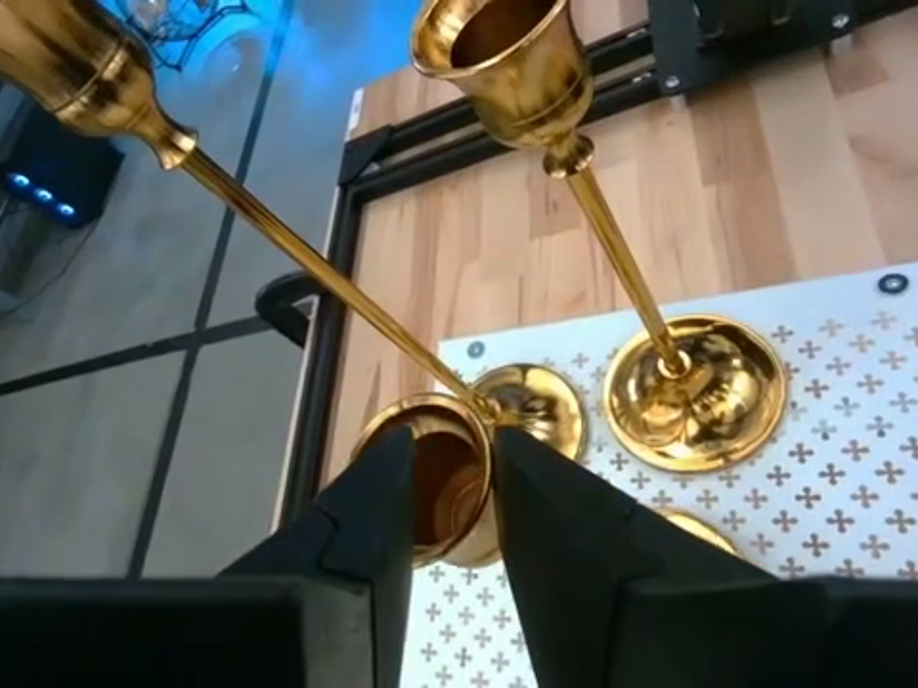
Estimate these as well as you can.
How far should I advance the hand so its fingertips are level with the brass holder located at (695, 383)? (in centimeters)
12.8 cm
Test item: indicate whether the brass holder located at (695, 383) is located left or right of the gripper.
Right
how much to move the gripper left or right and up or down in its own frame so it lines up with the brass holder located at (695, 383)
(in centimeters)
10.6 cm to the right, 4.0 cm down
